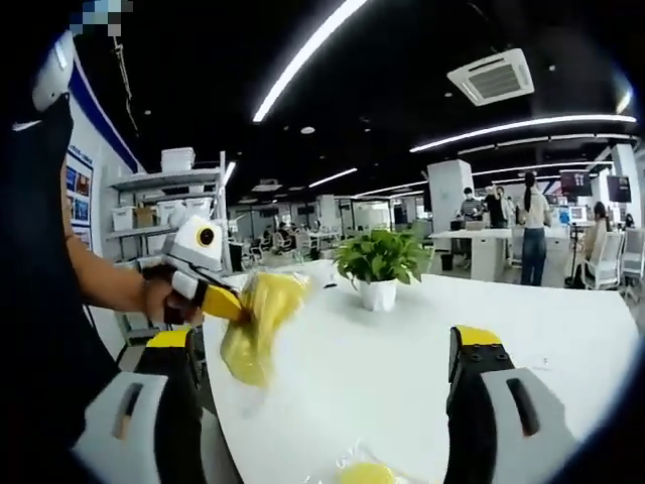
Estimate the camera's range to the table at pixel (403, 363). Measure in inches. Maybe 17.4 in.
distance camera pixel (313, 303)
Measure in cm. Close to 95.5 cm.
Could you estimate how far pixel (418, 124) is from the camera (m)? 3.033 m or so.
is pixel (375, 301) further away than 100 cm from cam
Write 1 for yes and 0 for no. 0
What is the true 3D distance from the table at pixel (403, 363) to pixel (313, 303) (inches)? Just about 22.5 in.
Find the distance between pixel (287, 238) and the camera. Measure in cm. Close to 562.6 cm.
